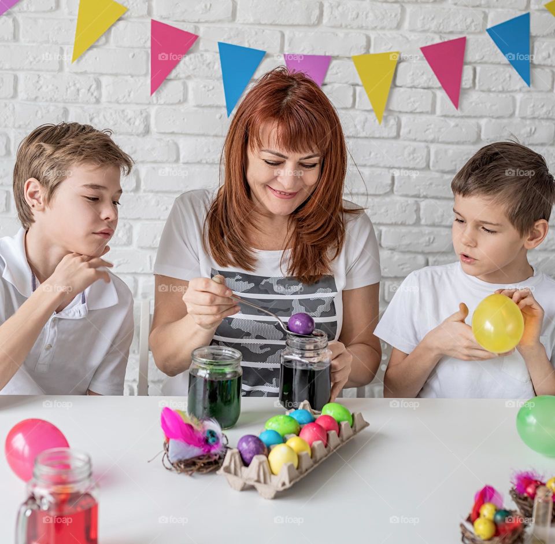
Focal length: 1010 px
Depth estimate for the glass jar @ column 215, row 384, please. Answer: Approximately 1.57m
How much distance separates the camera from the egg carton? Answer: Approximately 1.38m
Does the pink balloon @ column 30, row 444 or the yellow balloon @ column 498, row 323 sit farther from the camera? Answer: The yellow balloon
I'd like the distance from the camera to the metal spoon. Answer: Approximately 1.80m
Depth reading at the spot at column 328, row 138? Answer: Approximately 2.04m
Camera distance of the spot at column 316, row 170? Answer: Approximately 2.05m
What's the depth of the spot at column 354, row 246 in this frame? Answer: Approximately 2.17m
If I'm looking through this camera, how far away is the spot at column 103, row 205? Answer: Approximately 1.97m
